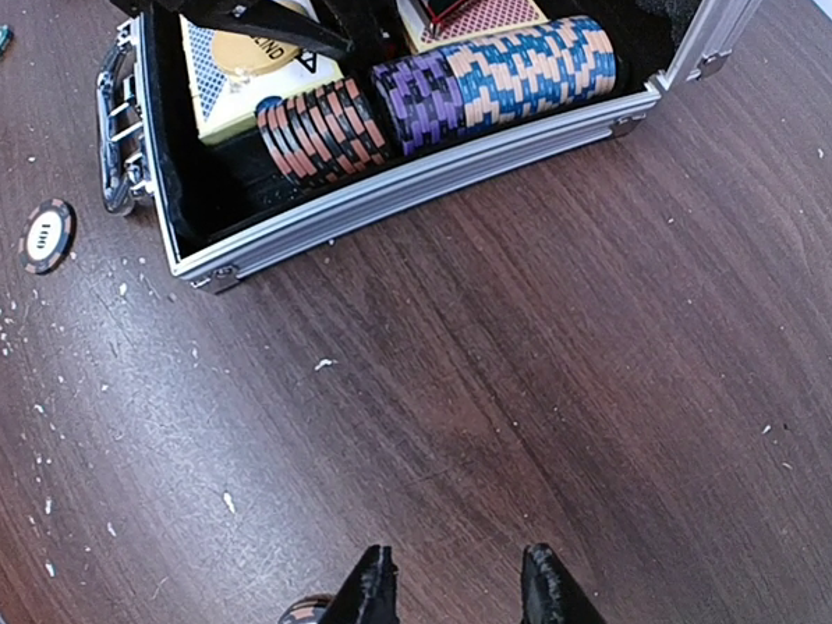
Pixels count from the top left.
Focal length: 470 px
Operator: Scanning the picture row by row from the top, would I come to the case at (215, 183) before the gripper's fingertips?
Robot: Yes.
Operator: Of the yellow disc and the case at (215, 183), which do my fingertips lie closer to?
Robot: Given the yellow disc and the case, the closer one to the gripper is the case.
